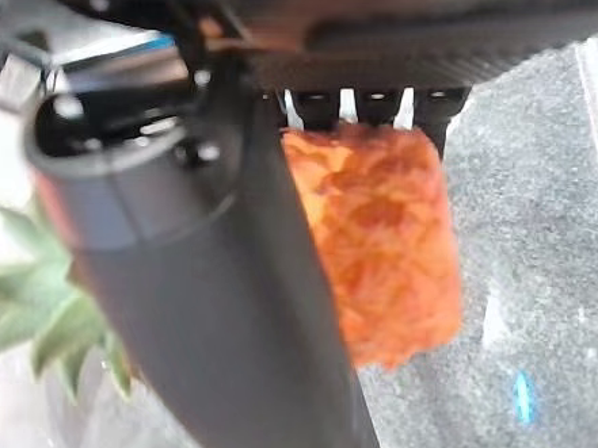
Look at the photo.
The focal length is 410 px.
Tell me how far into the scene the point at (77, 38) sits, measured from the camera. Roughly 51 mm
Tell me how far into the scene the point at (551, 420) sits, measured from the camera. Roughly 436 mm
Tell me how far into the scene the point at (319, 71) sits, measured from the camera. Roughly 71 mm
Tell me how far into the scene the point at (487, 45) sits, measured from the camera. Roughly 51 mm
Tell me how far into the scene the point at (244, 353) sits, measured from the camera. Roughly 64 mm
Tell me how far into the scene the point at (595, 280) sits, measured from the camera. Roughly 435 mm
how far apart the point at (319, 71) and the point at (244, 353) Roughly 49 mm
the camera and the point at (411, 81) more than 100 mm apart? Nope
